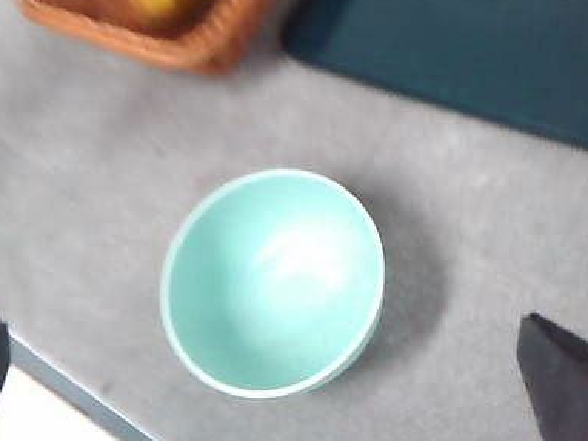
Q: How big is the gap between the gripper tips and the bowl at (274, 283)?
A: 11.2 inches
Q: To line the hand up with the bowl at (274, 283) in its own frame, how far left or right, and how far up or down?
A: 0.2 inches to the right; 5.4 inches down
